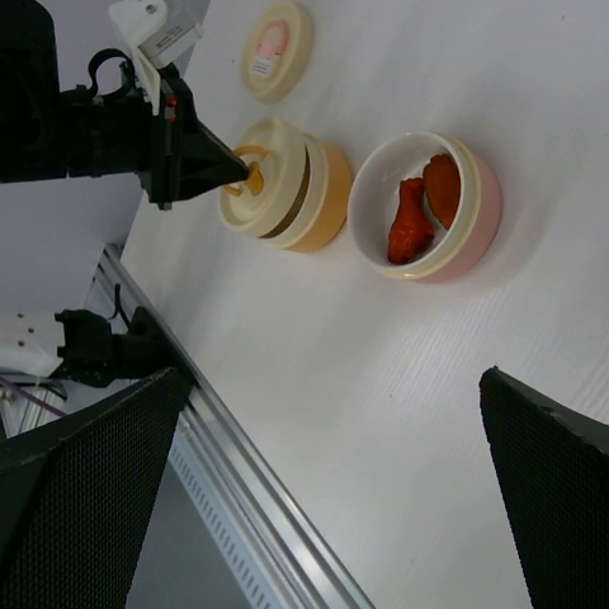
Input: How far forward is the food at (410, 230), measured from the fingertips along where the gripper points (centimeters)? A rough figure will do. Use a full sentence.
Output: For the fingertips to be even with the food at (410, 230), the arm must advance 21 centimeters.
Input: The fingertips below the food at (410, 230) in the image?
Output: Yes.
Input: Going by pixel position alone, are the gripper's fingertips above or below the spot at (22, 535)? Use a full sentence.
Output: In the photo, the gripper's fingertips are above the spot at (22, 535).
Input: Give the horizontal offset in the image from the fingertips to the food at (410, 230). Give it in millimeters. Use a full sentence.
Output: Compared with the fingertips, the food at (410, 230) sits off to the side by 59 millimeters to the right.
